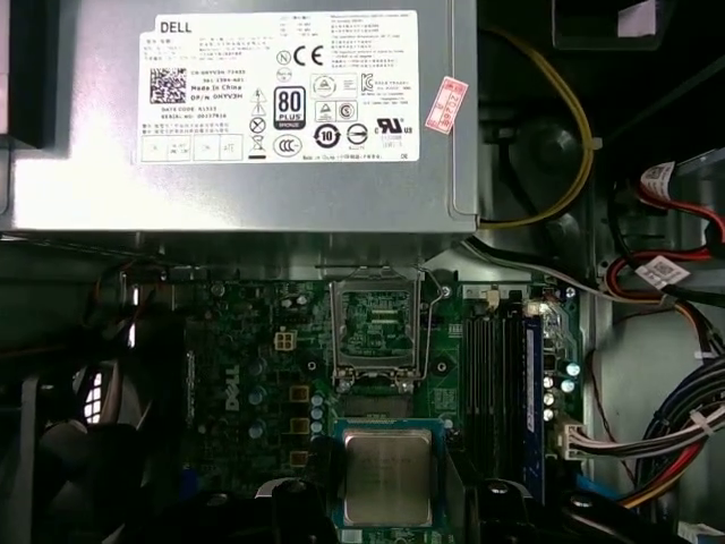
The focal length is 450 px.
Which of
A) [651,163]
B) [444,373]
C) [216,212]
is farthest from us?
[444,373]

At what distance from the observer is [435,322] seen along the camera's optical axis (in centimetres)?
25.6

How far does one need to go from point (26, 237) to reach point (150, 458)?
106mm

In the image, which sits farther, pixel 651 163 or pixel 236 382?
pixel 236 382

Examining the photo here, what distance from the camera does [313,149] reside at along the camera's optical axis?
4.78 inches

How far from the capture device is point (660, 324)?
26.7 cm

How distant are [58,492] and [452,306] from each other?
197mm

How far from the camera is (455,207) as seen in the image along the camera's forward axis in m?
0.120

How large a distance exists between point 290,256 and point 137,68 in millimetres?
99

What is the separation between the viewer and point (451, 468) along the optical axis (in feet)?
0.434

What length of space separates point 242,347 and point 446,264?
130 millimetres

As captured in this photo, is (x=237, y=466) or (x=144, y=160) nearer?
(x=144, y=160)

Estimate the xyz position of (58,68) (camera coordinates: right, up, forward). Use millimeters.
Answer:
(-85, 58, 124)

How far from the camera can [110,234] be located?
0.415ft

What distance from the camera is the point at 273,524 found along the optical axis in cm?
9.3

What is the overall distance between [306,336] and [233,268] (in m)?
0.058

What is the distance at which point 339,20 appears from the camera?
12.2cm

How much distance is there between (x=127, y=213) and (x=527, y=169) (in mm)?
228

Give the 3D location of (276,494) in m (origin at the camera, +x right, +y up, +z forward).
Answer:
(-0.020, -0.051, 0.104)

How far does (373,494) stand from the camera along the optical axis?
0.149 meters

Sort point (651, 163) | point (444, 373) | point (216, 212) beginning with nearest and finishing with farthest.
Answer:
point (216, 212)
point (651, 163)
point (444, 373)

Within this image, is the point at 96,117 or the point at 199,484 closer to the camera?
the point at 96,117

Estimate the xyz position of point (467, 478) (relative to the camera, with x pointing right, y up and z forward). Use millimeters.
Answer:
(27, -53, 117)
